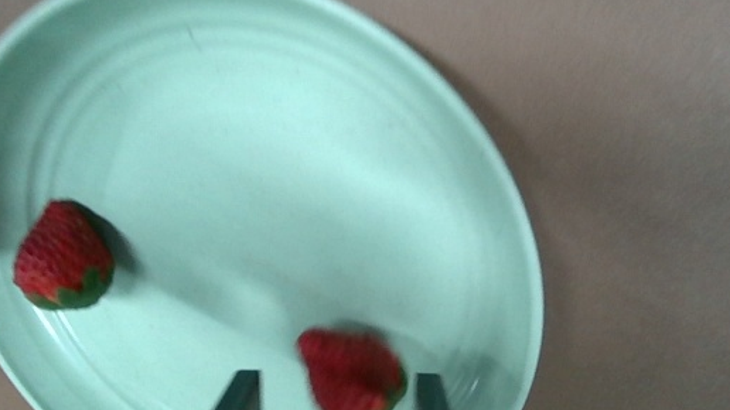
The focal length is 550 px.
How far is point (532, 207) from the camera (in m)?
0.168
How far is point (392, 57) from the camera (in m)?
0.144
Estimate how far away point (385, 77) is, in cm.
15.2
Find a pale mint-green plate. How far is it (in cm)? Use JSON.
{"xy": [292, 177], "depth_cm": 17.6}
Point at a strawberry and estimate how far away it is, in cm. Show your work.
Position in the image: (62, 265)
Edge pixels: (37, 304), (91, 225)
Size in the image = sqrt((91 - 37)^2 + (304 - 225)^2) = 96 px
Actual size: about 3.1 cm
Depth = focal length * actual size / size in the image = 550 * 3.1 / 96 = 17.8 cm
